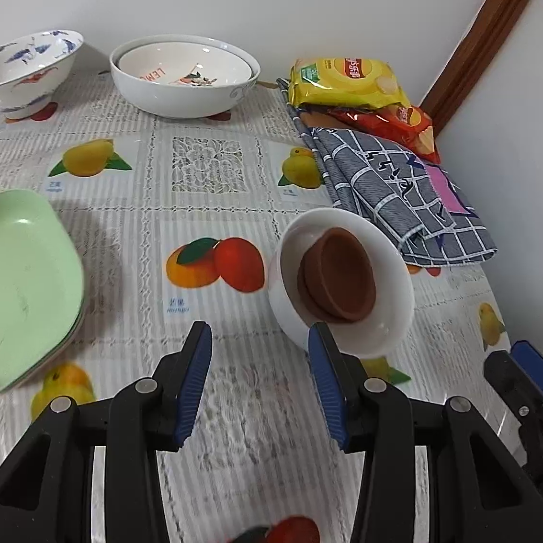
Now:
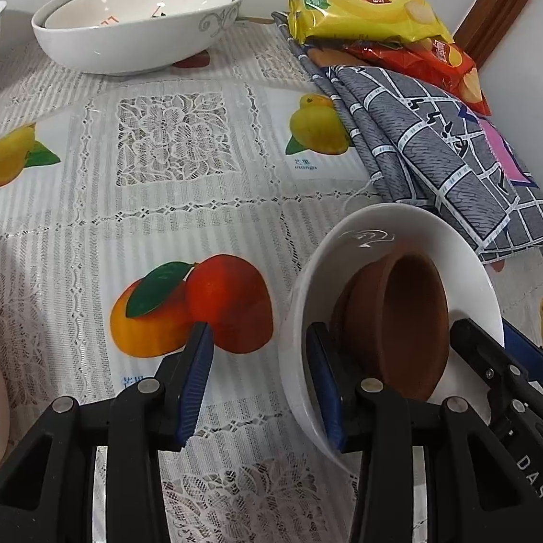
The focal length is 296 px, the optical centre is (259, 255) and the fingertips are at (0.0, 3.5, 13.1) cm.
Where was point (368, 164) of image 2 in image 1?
[332, 195]
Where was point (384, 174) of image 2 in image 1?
[341, 201]
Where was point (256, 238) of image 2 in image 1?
[257, 231]
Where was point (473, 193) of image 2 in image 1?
[396, 210]
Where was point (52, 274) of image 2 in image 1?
[127, 234]
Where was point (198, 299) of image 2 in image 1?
[221, 259]
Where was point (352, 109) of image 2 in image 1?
[324, 158]
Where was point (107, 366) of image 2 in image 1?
[161, 291]
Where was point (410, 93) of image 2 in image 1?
[368, 147]
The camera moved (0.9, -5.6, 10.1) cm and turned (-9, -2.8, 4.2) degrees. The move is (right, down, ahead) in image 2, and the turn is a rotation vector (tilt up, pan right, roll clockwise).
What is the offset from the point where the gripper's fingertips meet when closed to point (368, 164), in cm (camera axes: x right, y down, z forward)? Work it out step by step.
In image 1: (332, 195)
Lens distortion: too large to triangulate
Depth ≈ 20.3 cm
Right of the camera ≈ 8.2 cm
Down from the camera ≈ -6.9 cm
From the fingertips = (right, down, depth) - fingertips = (8.2, -6.9, 20.3) - (0.0, 3.5, 13.1) = (8.2, -10.4, 7.2) cm
Between the fingers? no
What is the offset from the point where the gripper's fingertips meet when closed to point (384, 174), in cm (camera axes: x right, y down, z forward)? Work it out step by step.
In image 1: (341, 201)
Lens distortion: too large to triangulate
Depth ≈ 18.7 cm
Right of the camera ≈ 8.6 cm
Down from the camera ≈ -5.7 cm
From the fingertips = (right, down, depth) - fingertips = (8.6, -5.7, 18.7) - (0.0, 3.5, 13.1) = (8.6, -9.2, 5.6) cm
Between the fingers? no
